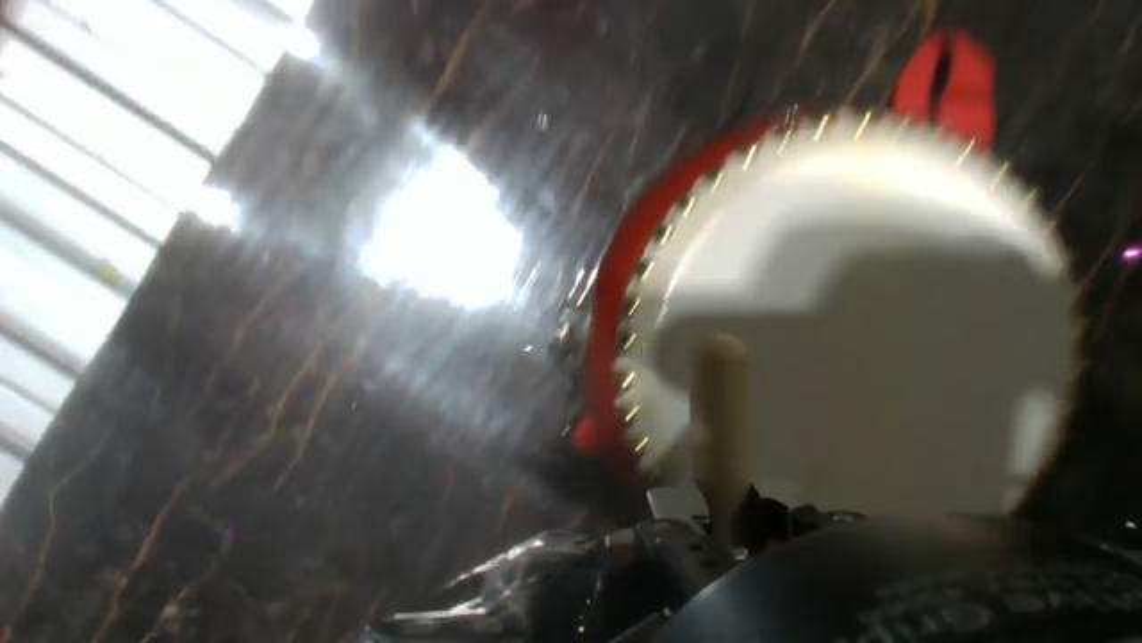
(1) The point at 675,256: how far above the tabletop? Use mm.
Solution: 109
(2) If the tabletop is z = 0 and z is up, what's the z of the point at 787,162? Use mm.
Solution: 110
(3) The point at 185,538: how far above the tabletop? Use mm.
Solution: 0
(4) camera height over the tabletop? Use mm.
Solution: 382
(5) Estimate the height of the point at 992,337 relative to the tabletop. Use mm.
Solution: 110
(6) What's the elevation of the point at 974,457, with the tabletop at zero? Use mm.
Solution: 110
